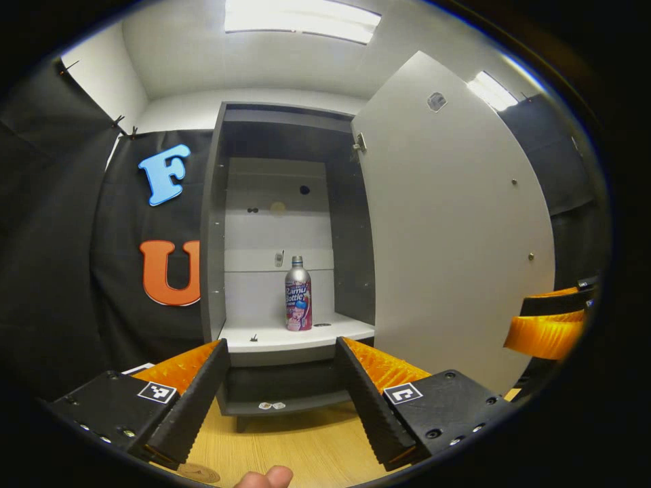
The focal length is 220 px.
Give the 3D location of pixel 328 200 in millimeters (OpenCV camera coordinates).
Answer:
(14, -173, 744)

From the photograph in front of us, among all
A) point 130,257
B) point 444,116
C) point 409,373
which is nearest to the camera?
point 409,373

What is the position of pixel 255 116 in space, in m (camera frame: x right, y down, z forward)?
(-0.161, -0.369, 0.441)

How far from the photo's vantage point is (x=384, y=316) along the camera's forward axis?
16.44 inches

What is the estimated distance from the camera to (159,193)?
74.7cm

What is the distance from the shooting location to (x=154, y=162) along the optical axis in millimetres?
761

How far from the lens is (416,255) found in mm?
348

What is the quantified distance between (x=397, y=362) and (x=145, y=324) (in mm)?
907

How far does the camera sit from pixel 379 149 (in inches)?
16.80

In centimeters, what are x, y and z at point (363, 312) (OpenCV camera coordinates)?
(9.8, 19.1, 51.2)

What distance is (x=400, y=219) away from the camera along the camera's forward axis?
1.275ft

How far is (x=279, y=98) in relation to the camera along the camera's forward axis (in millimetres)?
1162

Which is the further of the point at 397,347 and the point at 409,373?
the point at 397,347

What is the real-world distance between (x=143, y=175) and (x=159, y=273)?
57.0 cm

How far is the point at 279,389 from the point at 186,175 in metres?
1.030

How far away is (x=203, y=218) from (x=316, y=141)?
423 mm

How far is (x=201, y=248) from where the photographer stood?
1.058ft

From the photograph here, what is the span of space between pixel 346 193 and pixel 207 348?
0.560 metres

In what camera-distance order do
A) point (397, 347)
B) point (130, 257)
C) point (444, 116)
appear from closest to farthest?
point (444, 116), point (397, 347), point (130, 257)

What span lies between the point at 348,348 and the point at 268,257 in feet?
1.776

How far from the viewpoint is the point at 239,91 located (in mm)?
1106

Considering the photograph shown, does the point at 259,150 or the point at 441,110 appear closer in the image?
the point at 441,110

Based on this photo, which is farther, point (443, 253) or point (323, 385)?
point (323, 385)
